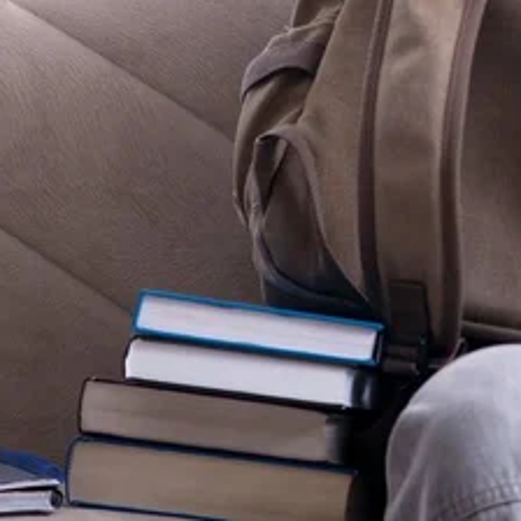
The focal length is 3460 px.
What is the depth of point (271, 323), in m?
3.89
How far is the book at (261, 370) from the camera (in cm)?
388.9
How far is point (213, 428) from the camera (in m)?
3.91
